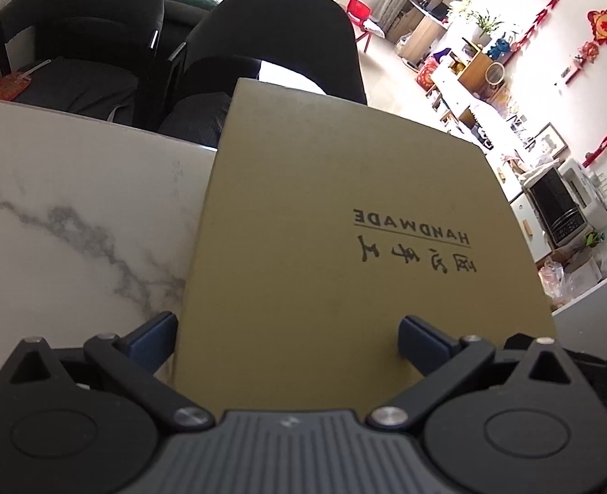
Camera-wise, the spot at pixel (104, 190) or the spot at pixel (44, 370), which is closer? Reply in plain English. In the depth comparison of the spot at pixel (104, 190) and the spot at pixel (44, 370), the closer one is the spot at pixel (44, 370).
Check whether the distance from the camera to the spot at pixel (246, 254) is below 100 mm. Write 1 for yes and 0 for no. 0
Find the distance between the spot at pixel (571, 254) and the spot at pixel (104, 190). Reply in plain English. The actual distance between the spot at pixel (571, 254) and the spot at pixel (104, 190) is close to 2239 mm.
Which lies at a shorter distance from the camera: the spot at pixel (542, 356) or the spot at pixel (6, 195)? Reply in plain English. Of the spot at pixel (542, 356) and the spot at pixel (6, 195), the lower depth value goes to the spot at pixel (542, 356).
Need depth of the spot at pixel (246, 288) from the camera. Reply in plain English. From the viewpoint of this photo, the spot at pixel (246, 288) is 144 mm away.
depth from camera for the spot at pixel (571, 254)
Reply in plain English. The z-distance from the camera to the spot at pixel (571, 254) is 1579 mm.
